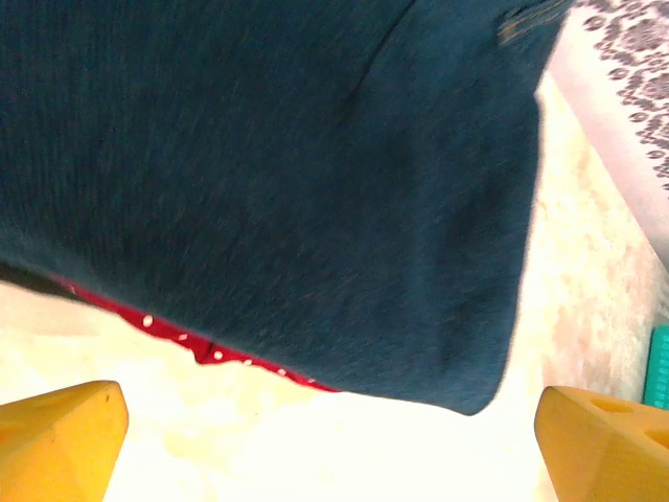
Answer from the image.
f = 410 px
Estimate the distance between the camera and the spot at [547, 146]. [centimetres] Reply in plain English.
Along the camera's viewing axis, the spot at [547, 146] is 38.4cm out.
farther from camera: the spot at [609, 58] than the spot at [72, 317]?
Yes.
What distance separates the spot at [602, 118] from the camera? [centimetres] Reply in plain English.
Relative to the camera, the spot at [602, 118] sits at a depth of 41.7cm.
